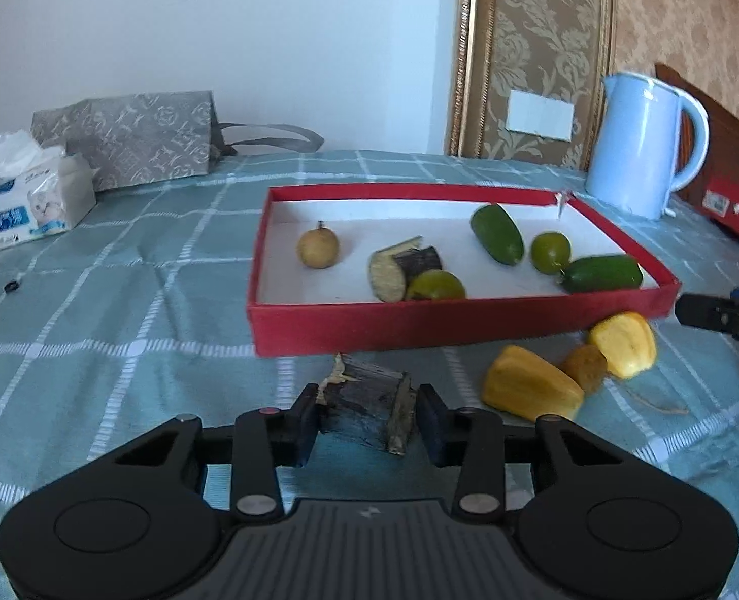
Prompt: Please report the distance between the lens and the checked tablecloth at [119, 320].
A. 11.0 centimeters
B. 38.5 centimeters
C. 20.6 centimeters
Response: C

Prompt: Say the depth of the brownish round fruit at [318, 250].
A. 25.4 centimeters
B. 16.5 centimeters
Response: A

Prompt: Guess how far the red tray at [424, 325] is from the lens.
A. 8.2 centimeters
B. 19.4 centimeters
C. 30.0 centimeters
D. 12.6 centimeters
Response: B

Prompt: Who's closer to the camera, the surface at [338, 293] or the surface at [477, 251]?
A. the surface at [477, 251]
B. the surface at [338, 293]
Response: B

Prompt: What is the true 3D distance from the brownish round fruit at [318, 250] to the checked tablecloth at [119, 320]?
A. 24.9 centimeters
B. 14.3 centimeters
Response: B

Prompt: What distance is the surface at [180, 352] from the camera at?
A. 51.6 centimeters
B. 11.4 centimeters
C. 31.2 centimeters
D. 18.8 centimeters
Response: D

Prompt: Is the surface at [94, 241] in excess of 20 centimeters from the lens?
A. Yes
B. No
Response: A

